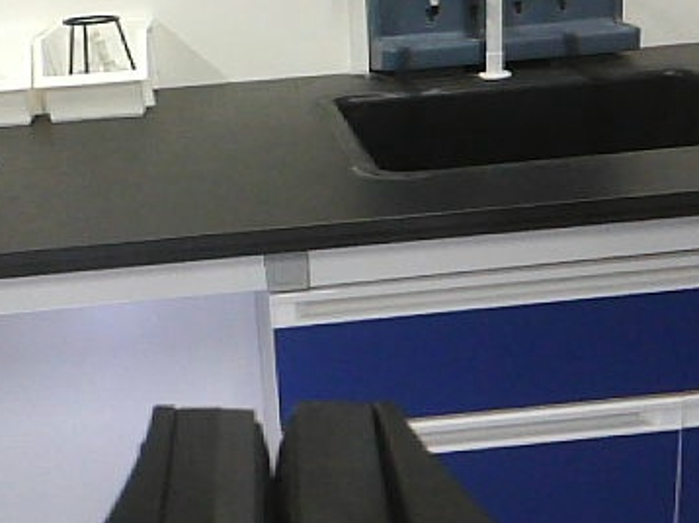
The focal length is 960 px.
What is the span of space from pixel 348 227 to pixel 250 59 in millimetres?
765

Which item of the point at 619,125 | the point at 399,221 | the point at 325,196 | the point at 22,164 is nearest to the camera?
the point at 399,221

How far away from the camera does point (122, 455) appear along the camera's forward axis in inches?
52.22

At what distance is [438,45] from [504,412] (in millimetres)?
693

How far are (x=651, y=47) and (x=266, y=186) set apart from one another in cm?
89.9

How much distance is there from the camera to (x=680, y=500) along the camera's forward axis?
1.001m

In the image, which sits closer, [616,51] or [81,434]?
[81,434]

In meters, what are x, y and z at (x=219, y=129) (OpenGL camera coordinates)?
(-0.163, 0.166, -1.202)

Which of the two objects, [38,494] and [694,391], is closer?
[694,391]

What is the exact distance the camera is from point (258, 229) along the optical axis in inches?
32.79

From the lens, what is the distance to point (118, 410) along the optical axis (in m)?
1.300

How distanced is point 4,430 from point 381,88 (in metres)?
0.708

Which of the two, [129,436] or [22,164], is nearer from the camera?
[22,164]

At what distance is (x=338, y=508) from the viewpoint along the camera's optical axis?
96mm

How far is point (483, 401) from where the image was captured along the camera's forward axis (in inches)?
36.95

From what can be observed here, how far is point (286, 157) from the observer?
3.477ft

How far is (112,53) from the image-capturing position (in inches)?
54.13

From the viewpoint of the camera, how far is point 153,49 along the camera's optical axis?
4.904ft

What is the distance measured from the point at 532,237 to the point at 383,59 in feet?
2.125

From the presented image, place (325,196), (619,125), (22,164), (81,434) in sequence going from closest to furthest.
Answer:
(325,196), (22,164), (81,434), (619,125)

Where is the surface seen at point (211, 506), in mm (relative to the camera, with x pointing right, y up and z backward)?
(-13, -24, -94)

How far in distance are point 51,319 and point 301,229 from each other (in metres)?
0.549

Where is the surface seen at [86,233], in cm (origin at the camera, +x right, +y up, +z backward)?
(-23.2, 2.5, -84.2)
